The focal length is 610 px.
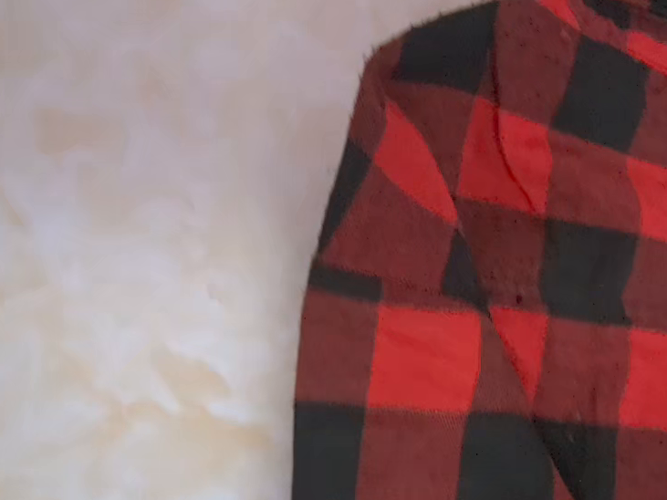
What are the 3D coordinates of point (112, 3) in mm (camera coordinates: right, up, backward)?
(-76, 82, -264)

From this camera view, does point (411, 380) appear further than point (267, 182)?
No

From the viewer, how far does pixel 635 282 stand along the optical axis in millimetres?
243

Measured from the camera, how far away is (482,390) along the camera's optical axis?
0.719ft

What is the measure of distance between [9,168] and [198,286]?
7.1 cm

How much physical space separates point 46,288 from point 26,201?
29 mm

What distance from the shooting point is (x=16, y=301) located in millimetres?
237

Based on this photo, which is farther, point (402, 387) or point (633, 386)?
point (633, 386)

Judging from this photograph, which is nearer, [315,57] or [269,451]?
[269,451]

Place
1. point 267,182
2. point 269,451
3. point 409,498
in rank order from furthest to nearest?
1. point 267,182
2. point 269,451
3. point 409,498

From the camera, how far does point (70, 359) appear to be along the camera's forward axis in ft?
0.766

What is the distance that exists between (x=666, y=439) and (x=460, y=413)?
0.321 ft

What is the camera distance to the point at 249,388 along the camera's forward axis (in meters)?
0.235

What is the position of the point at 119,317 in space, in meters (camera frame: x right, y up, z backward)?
(-0.071, -0.024, -0.238)

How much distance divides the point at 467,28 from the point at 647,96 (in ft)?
0.284

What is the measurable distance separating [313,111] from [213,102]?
0.120 ft

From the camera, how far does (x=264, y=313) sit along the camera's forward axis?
0.794ft

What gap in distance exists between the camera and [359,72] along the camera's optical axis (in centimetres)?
26.6

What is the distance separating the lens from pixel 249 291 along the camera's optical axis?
0.243 metres

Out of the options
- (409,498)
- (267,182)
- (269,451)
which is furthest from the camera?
(267,182)

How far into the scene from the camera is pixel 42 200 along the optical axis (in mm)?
246

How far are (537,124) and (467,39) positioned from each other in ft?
0.136

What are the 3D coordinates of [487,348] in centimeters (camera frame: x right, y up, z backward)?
(5.8, -3.5, -22.2)
